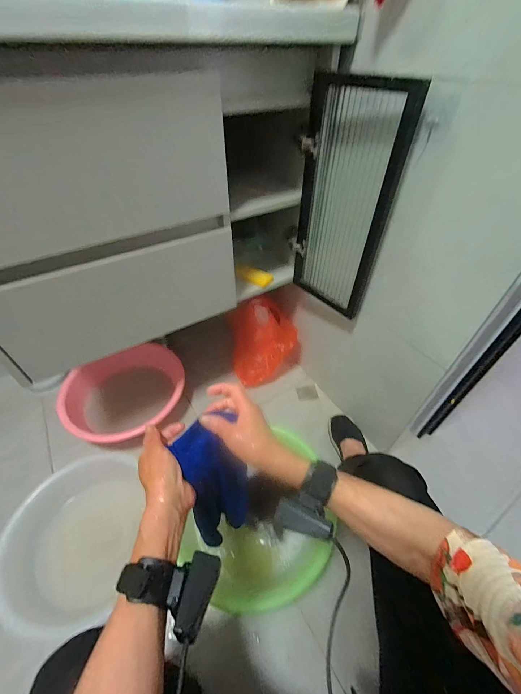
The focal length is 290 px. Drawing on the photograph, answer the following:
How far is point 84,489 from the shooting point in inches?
26.25

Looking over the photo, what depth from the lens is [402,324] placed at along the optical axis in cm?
60.3

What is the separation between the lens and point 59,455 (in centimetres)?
81.7

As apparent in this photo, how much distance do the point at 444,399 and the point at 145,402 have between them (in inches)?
34.65

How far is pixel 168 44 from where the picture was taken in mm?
387

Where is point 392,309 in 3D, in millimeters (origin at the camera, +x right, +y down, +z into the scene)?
(278, -80, 609)

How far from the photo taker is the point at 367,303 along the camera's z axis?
0.657m

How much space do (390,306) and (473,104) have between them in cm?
32.8

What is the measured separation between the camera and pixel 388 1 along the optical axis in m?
0.416

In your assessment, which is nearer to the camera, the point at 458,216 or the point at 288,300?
the point at 458,216

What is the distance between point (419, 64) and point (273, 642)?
102.8 cm

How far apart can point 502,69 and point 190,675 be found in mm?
1023

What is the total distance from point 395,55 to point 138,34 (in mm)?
366

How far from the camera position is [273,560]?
64.5 cm

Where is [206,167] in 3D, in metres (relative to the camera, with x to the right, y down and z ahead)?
(-0.095, -0.314, 0.505)

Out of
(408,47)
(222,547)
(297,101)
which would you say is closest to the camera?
(408,47)

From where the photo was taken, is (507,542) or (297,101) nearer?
(297,101)

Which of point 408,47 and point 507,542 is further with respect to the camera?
point 507,542

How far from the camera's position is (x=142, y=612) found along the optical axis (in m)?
0.266

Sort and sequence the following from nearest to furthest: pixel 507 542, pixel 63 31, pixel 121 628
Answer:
pixel 121 628 → pixel 63 31 → pixel 507 542

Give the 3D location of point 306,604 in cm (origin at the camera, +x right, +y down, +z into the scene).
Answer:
(9.7, 54.7, 61.4)

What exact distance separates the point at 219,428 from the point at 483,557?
29.8 cm

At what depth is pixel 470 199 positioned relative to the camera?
0.425 meters
